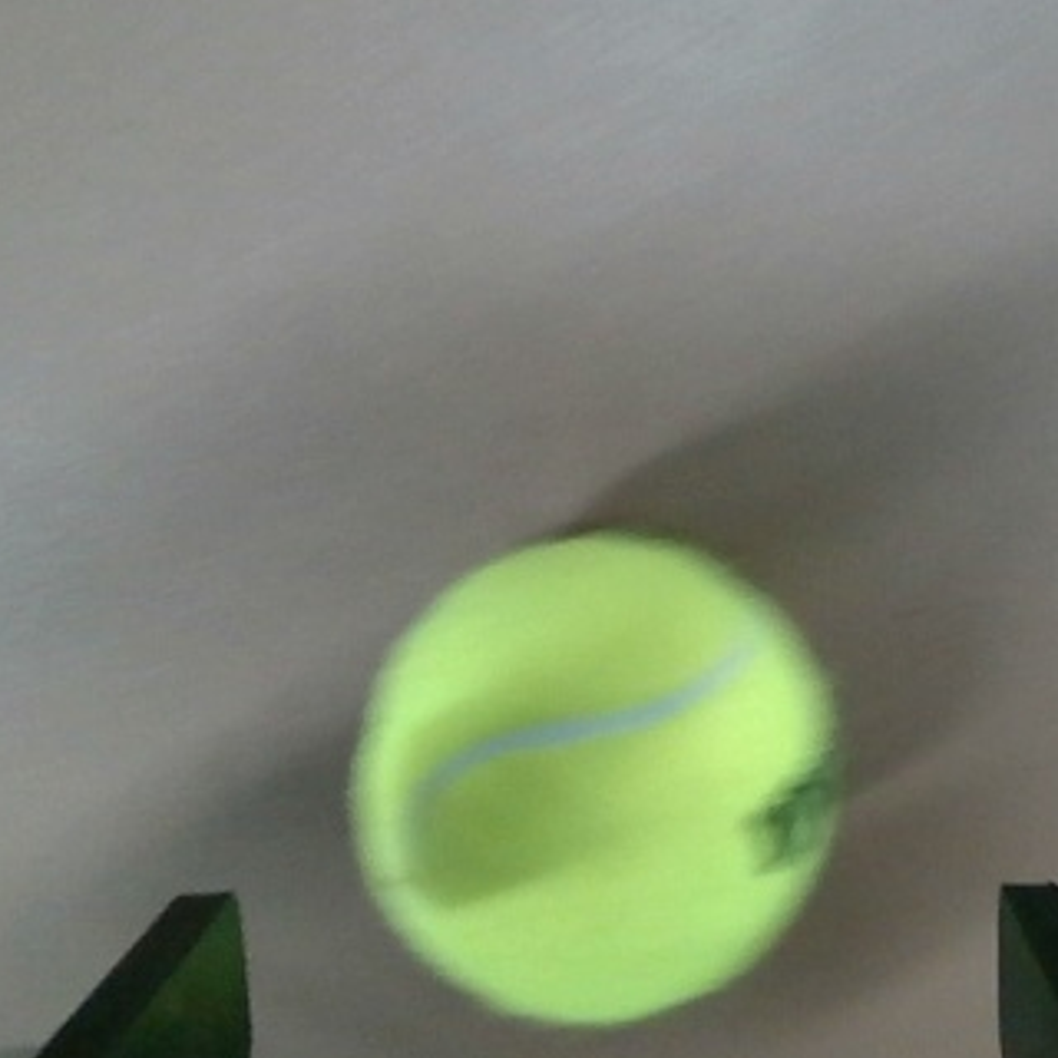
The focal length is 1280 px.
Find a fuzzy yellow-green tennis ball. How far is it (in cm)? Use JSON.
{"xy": [593, 778], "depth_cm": 16.9}
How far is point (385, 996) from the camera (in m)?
0.233
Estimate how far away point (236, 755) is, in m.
0.224
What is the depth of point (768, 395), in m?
0.213
